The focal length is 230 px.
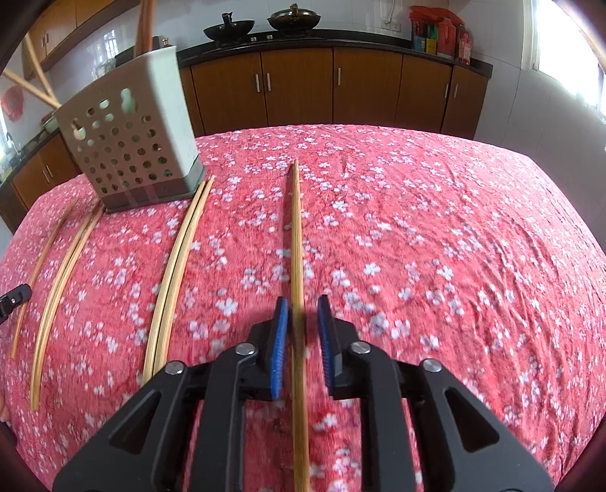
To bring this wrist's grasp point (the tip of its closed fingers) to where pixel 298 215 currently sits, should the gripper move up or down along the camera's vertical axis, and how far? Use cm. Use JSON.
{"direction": "up", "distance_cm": 6.0}

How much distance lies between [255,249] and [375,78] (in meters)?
1.38

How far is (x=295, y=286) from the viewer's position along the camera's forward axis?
0.451ft

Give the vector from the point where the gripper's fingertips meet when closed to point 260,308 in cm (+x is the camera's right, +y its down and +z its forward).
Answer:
(-2.6, 0.0, 0.3)

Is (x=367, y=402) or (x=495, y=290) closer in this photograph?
(x=367, y=402)

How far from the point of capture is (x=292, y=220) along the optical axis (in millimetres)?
178

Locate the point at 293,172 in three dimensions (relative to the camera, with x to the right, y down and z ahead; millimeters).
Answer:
(-9, -72, 221)

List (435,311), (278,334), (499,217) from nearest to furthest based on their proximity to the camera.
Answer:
(278,334)
(435,311)
(499,217)

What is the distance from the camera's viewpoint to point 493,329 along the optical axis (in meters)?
0.11

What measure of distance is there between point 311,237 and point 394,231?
0.06 metres

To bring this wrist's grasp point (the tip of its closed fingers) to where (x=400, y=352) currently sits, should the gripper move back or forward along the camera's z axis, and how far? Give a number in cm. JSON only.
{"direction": "back", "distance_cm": 1.9}

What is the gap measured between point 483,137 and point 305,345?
1958 mm

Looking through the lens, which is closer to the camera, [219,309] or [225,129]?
[219,309]

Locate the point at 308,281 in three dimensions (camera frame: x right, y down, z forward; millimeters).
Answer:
(3, 22, 144)

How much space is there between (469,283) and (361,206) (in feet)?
0.35

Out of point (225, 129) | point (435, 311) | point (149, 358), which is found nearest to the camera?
point (149, 358)

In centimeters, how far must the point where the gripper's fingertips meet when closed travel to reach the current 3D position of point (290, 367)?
3.4

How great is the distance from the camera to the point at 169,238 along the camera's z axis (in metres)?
0.17

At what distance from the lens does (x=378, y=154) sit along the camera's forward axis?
251mm

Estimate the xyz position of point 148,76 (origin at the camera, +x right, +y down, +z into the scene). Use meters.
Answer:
(-0.113, -0.124, 0.107)

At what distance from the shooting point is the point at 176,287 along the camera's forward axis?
13.8 centimetres

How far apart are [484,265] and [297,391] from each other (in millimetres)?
163

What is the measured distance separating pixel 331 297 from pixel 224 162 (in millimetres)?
198

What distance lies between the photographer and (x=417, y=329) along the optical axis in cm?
11.8

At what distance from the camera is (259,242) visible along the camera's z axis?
165 millimetres

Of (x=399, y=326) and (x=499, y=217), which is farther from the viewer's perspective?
(x=499, y=217)

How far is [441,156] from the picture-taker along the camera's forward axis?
25.7cm
